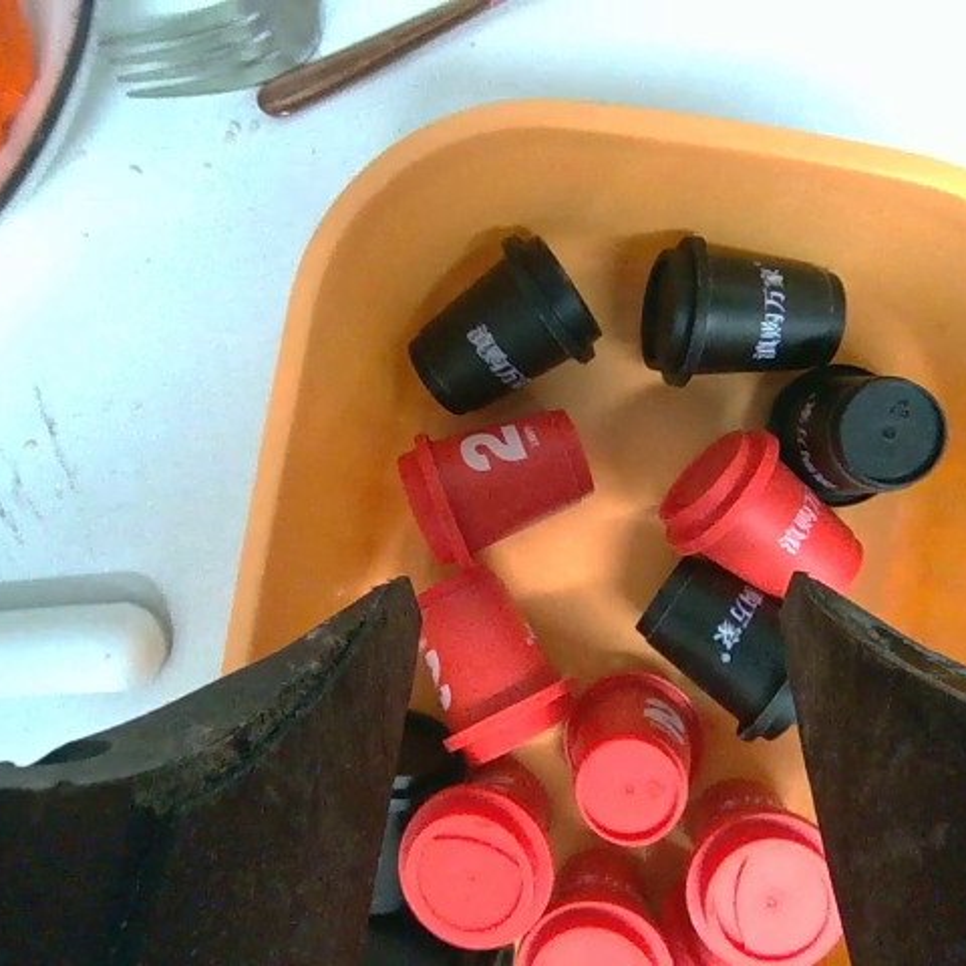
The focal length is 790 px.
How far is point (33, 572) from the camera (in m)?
0.233
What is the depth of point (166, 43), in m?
0.222
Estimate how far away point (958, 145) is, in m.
0.209
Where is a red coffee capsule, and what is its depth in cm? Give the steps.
Pixel: (477, 488)
Opposite edges: (415, 512), (577, 431)
Apparent size = sqrt((577 - 415)^2 + (512 - 431)^2) = 181 px
Physical size: about 4.4 cm
Depth = focal length * physical size / apparent size = 790 * 4.4 / 181 = 19.2 cm
